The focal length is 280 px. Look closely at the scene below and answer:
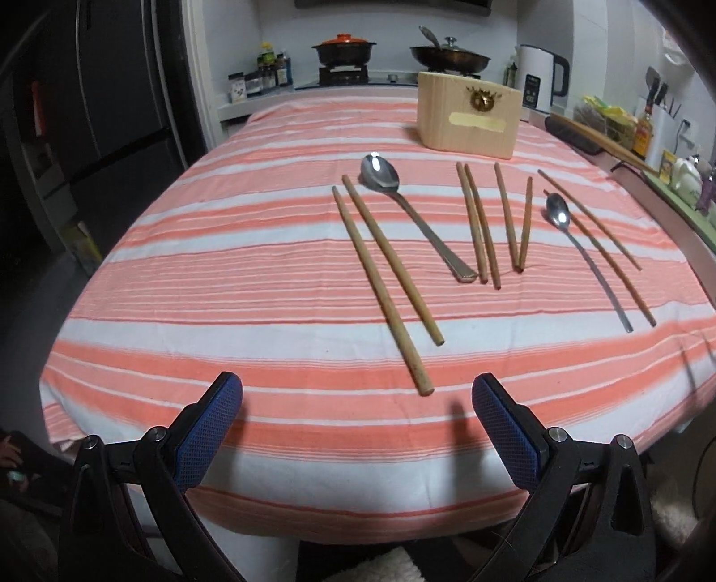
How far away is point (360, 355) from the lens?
0.150 metres

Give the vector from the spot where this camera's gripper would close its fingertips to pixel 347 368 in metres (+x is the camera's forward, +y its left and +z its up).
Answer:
(0.014, 0.004, -0.004)

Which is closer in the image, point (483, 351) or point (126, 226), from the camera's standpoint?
point (483, 351)

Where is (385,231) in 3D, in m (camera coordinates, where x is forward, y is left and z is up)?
(0.227, -0.025, 0.054)

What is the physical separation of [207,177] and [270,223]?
0.216 meters

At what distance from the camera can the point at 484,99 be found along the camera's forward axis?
297 millimetres

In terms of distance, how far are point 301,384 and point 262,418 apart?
0.028m

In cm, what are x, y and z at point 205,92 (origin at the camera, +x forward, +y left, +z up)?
(58.4, 46.4, 63.0)

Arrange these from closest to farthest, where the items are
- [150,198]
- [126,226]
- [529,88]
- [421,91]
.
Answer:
[421,91]
[529,88]
[150,198]
[126,226]

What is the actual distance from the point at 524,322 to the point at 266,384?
16.2 centimetres

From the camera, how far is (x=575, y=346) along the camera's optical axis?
0.139m

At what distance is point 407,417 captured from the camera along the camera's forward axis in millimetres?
123

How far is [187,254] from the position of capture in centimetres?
22.4

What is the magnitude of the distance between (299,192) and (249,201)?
5.7 centimetres

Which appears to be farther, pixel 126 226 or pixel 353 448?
pixel 126 226

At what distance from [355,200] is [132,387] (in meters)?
0.251

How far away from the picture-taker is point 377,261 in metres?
0.202

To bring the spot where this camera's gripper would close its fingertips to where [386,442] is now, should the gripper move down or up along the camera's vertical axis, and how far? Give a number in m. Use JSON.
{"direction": "down", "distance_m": 0.033}

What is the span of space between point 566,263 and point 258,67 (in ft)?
4.348

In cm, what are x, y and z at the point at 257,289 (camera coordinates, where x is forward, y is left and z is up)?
(18.7, 6.9, 0.5)

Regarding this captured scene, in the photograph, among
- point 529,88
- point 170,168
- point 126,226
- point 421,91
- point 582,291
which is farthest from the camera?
point 126,226

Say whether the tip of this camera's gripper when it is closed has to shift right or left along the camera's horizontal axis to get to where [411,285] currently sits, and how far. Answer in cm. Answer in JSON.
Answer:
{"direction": "right", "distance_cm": 3.7}

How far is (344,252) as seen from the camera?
21.0 cm

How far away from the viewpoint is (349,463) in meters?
0.109

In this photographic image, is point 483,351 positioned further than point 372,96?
No

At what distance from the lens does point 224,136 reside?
0.745m

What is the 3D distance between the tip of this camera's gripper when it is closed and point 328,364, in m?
0.021
